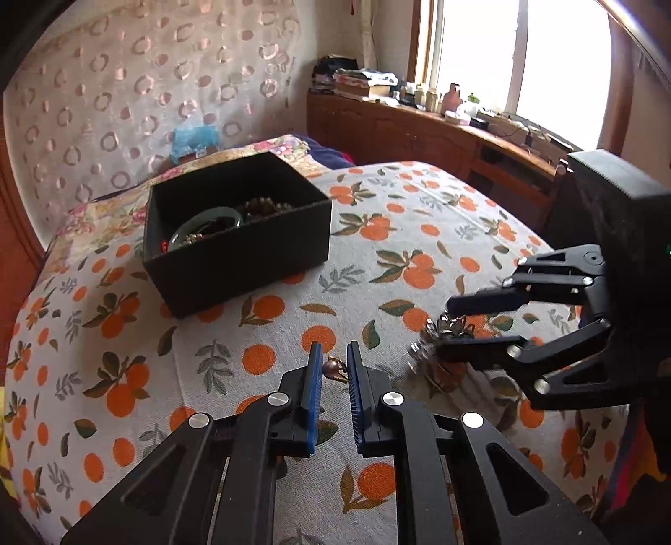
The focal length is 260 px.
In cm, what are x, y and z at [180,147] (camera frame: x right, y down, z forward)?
(-111.9, -100.1, 143.0)

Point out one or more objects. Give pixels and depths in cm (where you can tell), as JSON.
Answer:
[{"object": "open black box", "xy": [235, 235], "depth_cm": 14.3}, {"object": "cluttered wooden sideboard", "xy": [420, 130], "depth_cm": 119.9}, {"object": "orange-print cloth", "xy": [378, 260], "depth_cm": 21.4}, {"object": "window", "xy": [520, 59]}, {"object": "small bronze bead earring", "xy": [334, 369], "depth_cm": 13.0}, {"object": "green bangle", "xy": [206, 222]}]

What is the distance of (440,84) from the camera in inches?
54.28

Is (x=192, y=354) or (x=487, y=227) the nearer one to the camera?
(x=192, y=354)

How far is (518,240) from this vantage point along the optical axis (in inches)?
10.45

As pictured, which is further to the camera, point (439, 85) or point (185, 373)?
point (439, 85)

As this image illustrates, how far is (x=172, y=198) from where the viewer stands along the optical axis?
203 mm

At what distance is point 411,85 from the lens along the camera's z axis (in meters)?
1.36

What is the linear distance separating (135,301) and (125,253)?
3.31 inches

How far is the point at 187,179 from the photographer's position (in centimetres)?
20.2

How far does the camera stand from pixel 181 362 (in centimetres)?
13.9

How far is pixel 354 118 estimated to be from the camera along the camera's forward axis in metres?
1.53

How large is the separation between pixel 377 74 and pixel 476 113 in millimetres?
696

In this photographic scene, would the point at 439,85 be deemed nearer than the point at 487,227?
No

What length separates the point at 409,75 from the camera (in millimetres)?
1381

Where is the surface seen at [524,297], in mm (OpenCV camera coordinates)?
(127, 8, 140)

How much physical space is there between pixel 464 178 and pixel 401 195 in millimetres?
1109

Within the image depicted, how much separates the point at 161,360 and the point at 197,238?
0.354 ft
